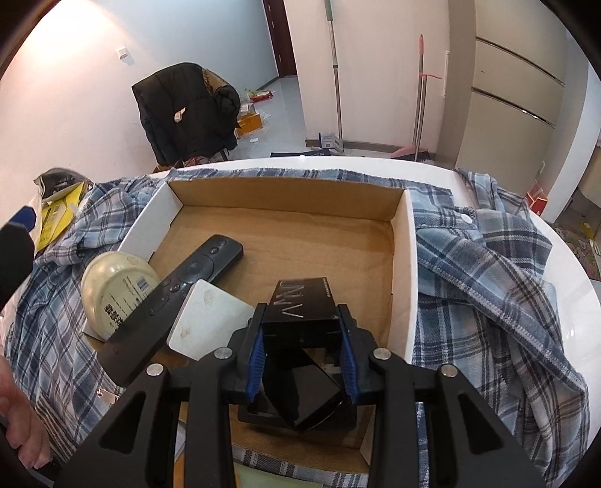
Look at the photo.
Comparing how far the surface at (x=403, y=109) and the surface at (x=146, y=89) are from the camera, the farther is the surface at (x=403, y=109).
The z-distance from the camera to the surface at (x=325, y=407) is 88 millimetres.
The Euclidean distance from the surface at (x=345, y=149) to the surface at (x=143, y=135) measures 1642 millimetres.
